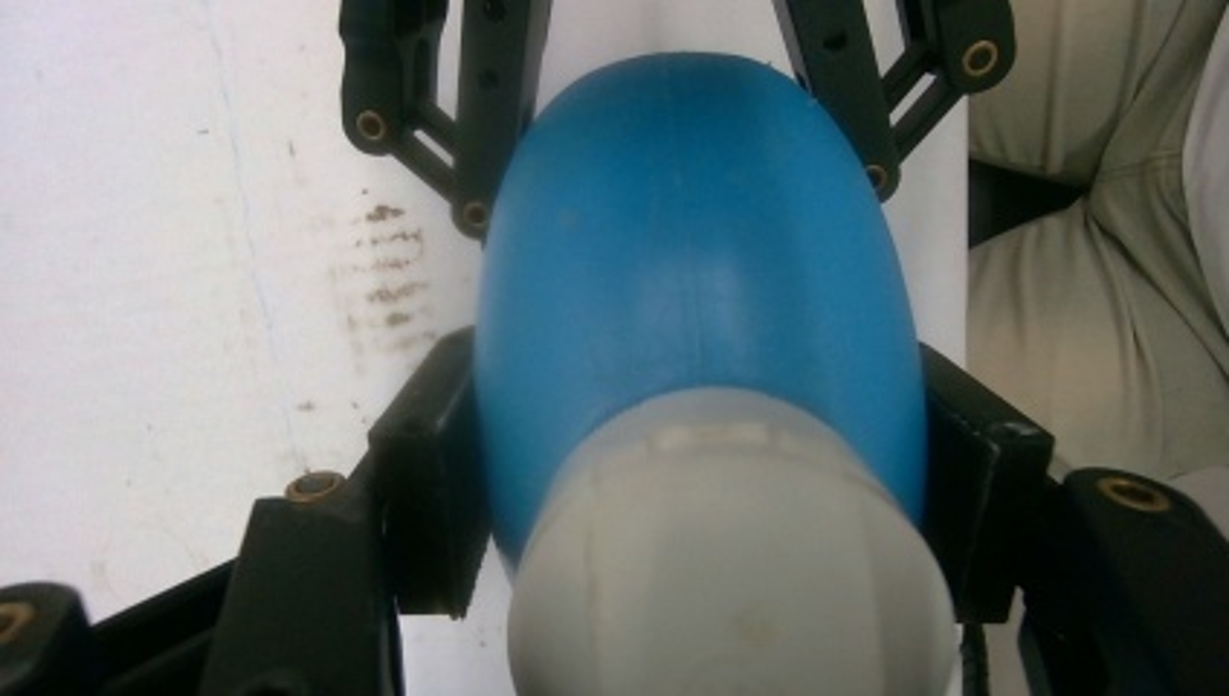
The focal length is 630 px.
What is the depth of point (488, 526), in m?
0.09
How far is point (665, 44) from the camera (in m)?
0.24
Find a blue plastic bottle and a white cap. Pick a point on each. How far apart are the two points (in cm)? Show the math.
Blue plastic bottle: pixel (694, 268), depth ≈ 7.2 cm
White cap: pixel (728, 572), depth ≈ 5.3 cm
Offset across the image ≈ 2.8 cm
Depth offset = 7.2 - 5.3 = 1.9 cm
Distance = sqrt(offset across the image^2 + depth offset^2) = sqrt(2.8^2 + 1.9^2) = 3.4 cm
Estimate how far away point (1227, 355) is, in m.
0.34
